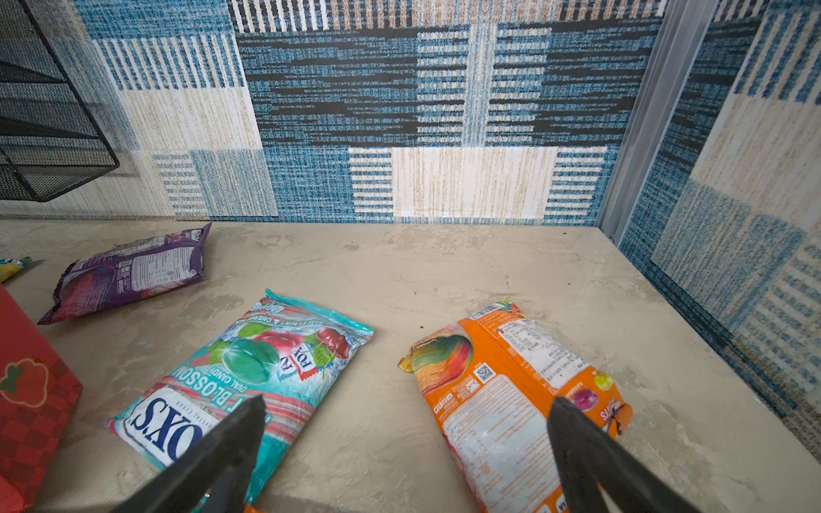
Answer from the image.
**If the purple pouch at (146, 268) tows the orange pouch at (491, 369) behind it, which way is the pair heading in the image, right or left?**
left

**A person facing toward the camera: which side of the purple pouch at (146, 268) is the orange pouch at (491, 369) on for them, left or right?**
left

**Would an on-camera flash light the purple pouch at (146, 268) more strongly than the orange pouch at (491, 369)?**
no

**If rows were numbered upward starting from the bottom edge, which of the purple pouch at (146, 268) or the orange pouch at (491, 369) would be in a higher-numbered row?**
the purple pouch

